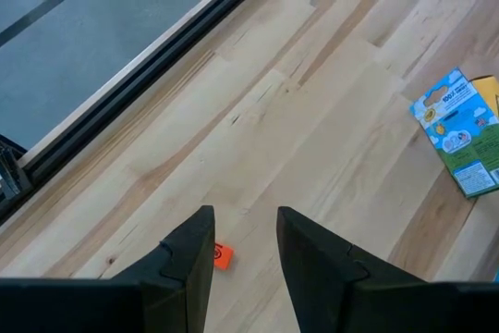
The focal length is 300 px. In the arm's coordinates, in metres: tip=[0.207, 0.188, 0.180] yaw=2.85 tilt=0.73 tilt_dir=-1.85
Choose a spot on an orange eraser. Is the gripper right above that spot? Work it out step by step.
Orange eraser: at (223, 251)
Where the gripper would land: (238, 264)
Error right in the picture ≈ -0.014 m
Error up in the picture ≈ 0.012 m
Picture right, in the arm's axes = (cos(yaw), sin(yaw)) = (cos(2.85), sin(2.85)) = (-0.958, 0.287)
Picture up, in the arm's axes = (-sin(yaw), cos(yaw)) = (-0.287, -0.958)
Move = error right × picture right + error up × picture up = -0.014 × (-0.958, 0.287) + 0.012 × (-0.287, -0.958) = (0.010, -0.016) m
Goal = tip + move = (0.207, 0.188) + (0.010, -0.016) = (0.217, 0.172) m
Length of the move = √(0.010² + (-0.016)²) = 0.019 m
Lined up (within 0.02 m)? 0.019 < 0.02, so yes
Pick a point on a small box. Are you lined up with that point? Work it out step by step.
Small box: at (465, 114)
Where the gripper would land: (238, 264)
Error right in the picture ≈ 0.227 m
Error up in the picture ≈ 0.136 m
Picture right, in the arm's axes = (cos(yaw), sin(yaw)) = (cos(2.85), sin(2.85)) = (-0.958, 0.287)
Picture up, in the arm's axes = (-sin(yaw), cos(yaw)) = (-0.287, -0.958)
Move = error right × picture right + error up × picture up = 0.227 × (-0.958, 0.287) + 0.136 × (-0.287, -0.958) = (-0.256, -0.065) m
Goal = tip + move = (0.207, 0.188) + (-0.256, -0.065) = (-0.049, 0.123) m
Length of the move = √((-0.256)² + (-0.065)²) = 0.264 m
Lined up (within 0.02 m)? 0.264 ≥ 0.02, so no
